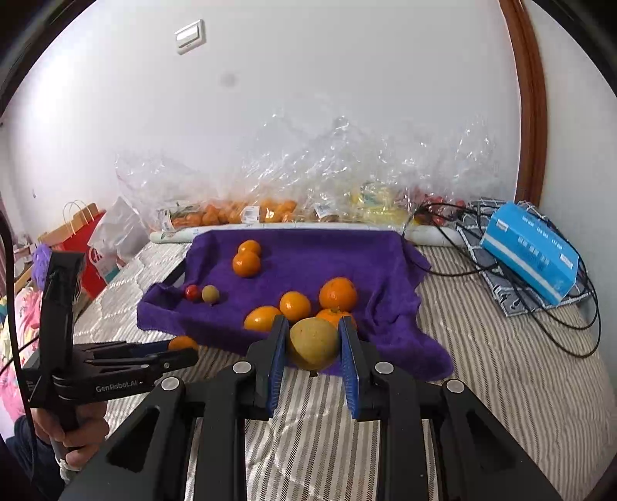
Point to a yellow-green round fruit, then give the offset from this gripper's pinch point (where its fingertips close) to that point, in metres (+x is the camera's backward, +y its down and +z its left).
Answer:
(313, 342), offset (0.027, 0.000, 0.001)

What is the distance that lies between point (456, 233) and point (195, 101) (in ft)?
2.110

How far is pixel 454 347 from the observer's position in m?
0.206

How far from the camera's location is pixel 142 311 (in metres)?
0.267

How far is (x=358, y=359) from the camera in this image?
8.4cm

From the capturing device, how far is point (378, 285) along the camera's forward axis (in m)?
0.288

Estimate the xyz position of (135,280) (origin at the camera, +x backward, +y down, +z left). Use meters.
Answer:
(-0.392, 0.037, 0.368)

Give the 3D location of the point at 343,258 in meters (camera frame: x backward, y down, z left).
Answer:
(-0.352, -0.007, -0.044)

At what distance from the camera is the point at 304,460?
140mm

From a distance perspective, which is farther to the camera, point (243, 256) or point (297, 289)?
point (243, 256)

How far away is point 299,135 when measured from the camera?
415mm

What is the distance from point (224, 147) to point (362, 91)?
1.125 feet

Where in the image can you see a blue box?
[530,251]

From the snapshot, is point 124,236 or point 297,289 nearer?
point 297,289

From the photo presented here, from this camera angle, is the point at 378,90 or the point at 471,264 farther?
the point at 378,90

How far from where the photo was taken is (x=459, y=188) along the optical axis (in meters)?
0.383

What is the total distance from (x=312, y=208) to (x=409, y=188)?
0.179 m

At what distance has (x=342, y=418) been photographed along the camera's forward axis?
17.0 centimetres

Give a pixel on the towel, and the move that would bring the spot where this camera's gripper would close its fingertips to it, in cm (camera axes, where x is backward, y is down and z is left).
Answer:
[328,254], offset (-23.6, -4.9, -2.2)

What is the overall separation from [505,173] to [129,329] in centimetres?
83.2
